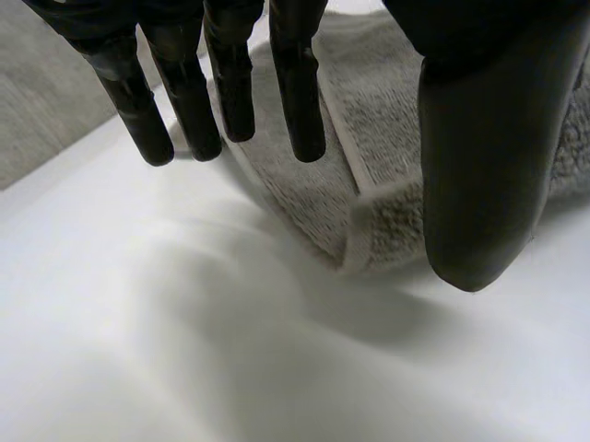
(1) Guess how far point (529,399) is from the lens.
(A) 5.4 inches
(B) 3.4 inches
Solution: (A)
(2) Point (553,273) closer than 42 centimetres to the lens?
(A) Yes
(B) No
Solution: (A)
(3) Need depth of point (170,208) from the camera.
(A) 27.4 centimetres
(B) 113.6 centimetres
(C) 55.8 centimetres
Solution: (A)
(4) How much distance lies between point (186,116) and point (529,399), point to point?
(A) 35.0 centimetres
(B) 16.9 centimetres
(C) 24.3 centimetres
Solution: (B)
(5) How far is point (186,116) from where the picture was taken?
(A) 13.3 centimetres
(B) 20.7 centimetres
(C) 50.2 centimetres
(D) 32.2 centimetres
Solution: (A)
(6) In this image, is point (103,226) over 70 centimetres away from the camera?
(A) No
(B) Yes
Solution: (A)
